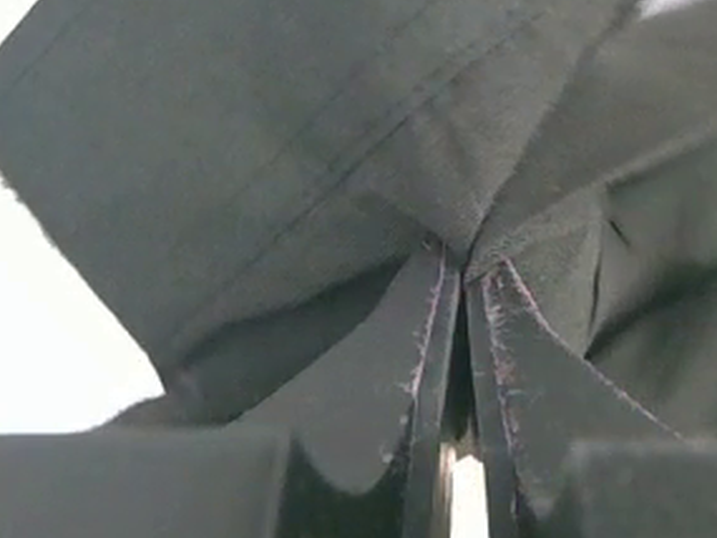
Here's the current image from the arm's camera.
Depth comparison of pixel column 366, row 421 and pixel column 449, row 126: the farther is pixel column 449, row 126.
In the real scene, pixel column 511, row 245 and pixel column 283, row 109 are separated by 0.040 m, point to point.
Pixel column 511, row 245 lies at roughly 0.139 m from the camera.
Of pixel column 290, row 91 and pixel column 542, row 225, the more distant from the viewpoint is pixel column 542, row 225.
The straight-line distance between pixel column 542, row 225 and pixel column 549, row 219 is 0.002 m.
